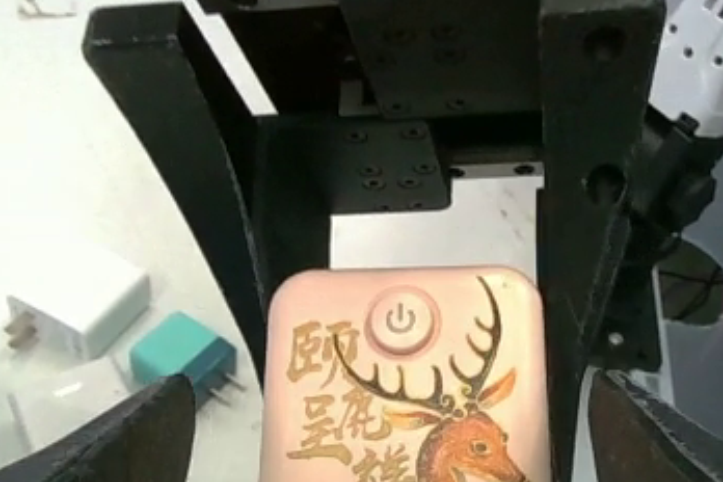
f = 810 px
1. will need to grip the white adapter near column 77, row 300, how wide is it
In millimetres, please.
about 69 millimetres
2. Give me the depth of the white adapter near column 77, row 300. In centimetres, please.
about 44.7 centimetres
